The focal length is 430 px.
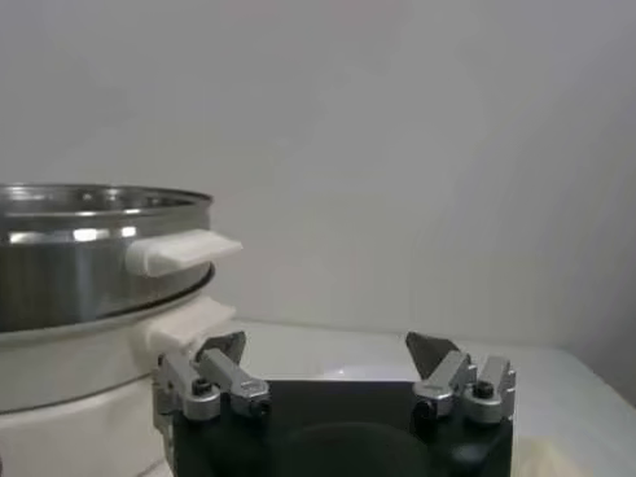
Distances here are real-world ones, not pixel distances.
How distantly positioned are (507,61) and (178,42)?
475 millimetres

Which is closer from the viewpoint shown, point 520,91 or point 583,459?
point 583,459

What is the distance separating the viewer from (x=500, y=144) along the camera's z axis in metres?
0.593

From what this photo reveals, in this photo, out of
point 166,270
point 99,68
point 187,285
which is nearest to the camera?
point 166,270

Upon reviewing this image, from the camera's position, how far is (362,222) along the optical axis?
641mm

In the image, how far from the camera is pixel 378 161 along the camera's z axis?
24.33 inches

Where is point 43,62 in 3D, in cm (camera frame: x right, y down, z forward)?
(-44.4, -28.3, 67.0)

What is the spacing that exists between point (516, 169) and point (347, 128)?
244 mm

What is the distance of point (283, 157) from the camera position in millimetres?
637

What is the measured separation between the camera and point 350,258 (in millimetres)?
658

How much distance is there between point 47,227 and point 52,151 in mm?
545

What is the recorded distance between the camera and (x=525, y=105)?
1.936ft

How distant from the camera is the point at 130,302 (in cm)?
28.2

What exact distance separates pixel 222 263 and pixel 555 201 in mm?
508

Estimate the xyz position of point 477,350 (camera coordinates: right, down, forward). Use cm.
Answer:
(23.7, 16.7, 63.6)

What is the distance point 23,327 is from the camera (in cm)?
24.4

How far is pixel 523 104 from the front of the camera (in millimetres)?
590

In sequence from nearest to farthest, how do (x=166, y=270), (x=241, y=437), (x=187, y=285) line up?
(x=241, y=437), (x=166, y=270), (x=187, y=285)

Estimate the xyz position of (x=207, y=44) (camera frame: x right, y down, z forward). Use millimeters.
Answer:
(-164, -288, 627)

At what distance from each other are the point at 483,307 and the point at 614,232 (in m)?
0.207

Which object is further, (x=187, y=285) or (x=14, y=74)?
(x=14, y=74)

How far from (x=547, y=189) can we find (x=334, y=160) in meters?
0.305
